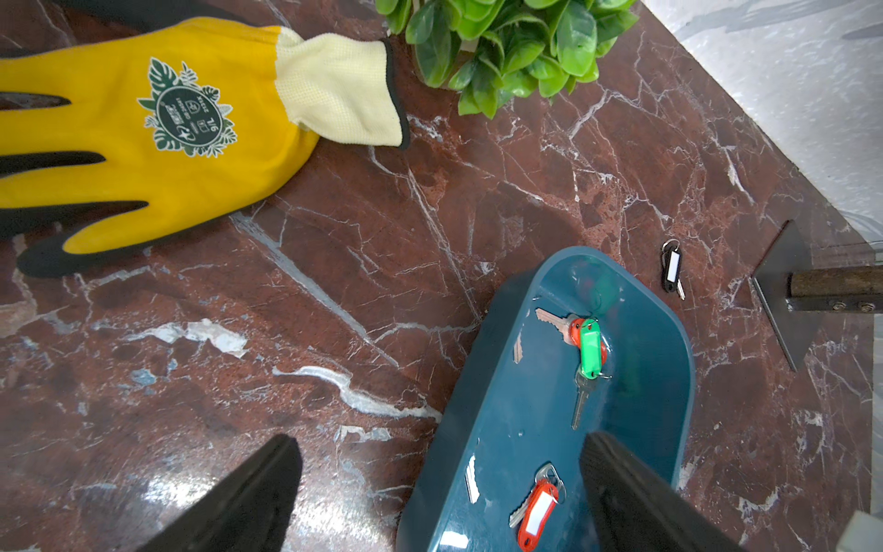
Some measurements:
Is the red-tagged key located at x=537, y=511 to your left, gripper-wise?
no

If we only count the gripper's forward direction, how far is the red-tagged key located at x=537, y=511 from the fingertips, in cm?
7cm

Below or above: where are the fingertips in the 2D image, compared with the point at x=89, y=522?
above

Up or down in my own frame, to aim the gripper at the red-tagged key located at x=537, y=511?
down

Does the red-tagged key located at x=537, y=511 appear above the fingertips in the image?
no

